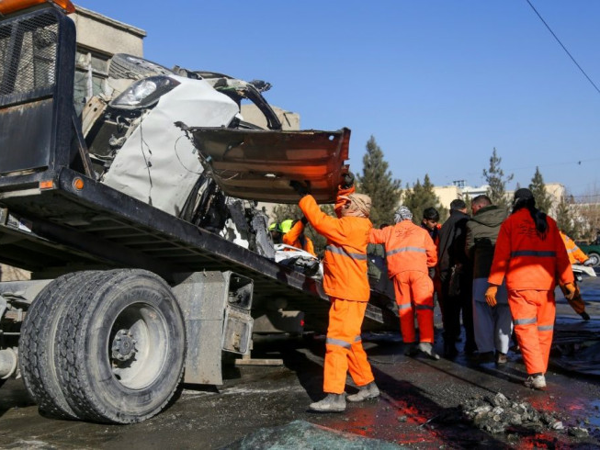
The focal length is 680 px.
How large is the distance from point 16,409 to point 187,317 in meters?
1.52

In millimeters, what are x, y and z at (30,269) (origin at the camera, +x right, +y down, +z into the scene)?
(-2285, 378, 5758)

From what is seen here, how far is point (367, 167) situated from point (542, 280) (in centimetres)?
1989

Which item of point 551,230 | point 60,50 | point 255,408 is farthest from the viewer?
point 551,230

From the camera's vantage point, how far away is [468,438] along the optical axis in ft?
13.5

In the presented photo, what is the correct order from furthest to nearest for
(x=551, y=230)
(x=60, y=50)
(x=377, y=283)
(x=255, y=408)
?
(x=377, y=283), (x=551, y=230), (x=255, y=408), (x=60, y=50)

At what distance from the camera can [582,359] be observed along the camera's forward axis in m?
6.76

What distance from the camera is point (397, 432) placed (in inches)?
170

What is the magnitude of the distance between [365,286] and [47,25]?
2.86 metres

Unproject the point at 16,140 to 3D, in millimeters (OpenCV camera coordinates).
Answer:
(-1723, -510, 4119)

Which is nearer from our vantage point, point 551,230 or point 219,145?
point 219,145

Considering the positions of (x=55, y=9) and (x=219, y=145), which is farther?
(x=219, y=145)

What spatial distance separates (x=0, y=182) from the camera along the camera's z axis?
13.4ft

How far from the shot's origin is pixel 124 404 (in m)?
4.48

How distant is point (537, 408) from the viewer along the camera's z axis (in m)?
4.92

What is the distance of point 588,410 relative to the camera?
190 inches

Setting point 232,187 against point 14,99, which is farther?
point 232,187

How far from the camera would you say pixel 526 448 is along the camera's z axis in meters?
3.89

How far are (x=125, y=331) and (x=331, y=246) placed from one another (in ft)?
5.45

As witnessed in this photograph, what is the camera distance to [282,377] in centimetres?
640

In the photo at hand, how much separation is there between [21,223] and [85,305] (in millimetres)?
716

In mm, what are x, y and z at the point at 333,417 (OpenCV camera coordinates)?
(234, 1361, 4775)

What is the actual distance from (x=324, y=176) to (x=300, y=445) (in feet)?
8.99
